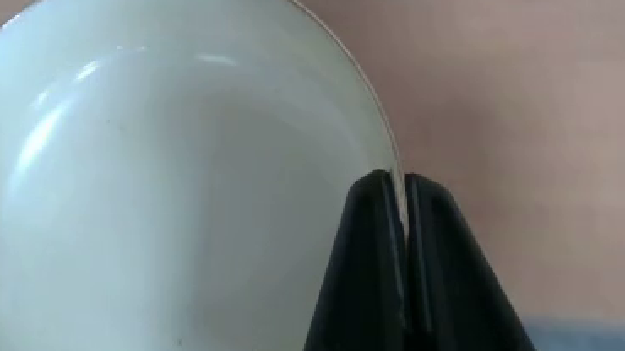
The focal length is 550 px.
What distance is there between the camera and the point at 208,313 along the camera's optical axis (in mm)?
168

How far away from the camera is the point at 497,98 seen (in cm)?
21.5

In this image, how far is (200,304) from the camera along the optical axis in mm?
169

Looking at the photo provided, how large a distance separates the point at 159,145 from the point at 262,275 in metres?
0.054

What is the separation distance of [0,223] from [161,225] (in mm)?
56

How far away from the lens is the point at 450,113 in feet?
0.724

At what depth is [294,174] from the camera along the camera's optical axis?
0.539 feet

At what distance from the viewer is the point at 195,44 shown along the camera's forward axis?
0.176 meters

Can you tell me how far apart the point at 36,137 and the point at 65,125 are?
0.44 inches

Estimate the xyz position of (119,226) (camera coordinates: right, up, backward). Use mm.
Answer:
(-61, -17, -180)

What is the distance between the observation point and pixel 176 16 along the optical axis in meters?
0.172

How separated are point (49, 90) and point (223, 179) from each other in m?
0.069

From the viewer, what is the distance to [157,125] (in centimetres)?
18.1

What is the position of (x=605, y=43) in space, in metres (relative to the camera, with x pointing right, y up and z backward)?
(0.112, 0.051, -0.204)

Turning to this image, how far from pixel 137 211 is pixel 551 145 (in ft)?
0.491

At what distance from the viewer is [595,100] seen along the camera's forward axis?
7.93 inches

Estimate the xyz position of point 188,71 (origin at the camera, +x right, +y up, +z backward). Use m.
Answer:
(-0.038, 0.032, -0.179)

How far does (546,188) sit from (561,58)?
52mm
